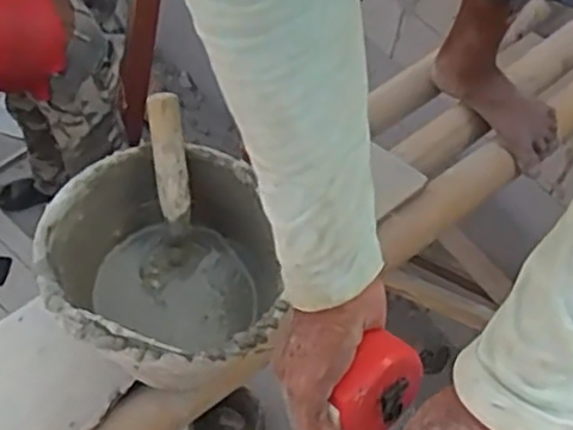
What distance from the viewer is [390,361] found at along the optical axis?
0.496 meters

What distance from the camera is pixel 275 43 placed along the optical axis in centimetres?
40.2

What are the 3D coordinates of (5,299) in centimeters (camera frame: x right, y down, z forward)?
(-96.7, 28.9, 258.1)

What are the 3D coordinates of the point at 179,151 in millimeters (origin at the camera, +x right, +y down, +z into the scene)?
(-107, -64, 747)

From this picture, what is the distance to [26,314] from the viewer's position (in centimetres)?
83.7

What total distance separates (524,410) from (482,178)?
704 millimetres

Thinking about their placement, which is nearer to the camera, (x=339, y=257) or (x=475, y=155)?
(x=339, y=257)

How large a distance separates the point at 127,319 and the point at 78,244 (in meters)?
0.092

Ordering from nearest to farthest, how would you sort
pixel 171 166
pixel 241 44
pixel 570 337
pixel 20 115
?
pixel 570 337 < pixel 241 44 < pixel 171 166 < pixel 20 115

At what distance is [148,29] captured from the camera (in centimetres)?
260.9

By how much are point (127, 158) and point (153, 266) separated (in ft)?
0.388

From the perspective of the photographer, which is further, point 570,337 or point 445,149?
point 445,149

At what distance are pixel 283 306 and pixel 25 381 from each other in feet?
1.000

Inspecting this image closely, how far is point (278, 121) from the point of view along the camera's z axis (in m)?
0.425

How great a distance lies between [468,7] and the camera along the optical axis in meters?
0.994

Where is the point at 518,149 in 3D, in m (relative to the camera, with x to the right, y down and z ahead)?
(0.318, -0.089, 1.016)

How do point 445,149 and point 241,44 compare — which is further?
point 445,149

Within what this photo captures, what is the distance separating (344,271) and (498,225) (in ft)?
5.534

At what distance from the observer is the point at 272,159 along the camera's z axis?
442 millimetres

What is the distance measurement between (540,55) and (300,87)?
87.1cm

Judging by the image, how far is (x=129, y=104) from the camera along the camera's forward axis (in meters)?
2.613

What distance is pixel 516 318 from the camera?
0.353 metres

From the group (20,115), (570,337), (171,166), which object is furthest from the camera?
(20,115)
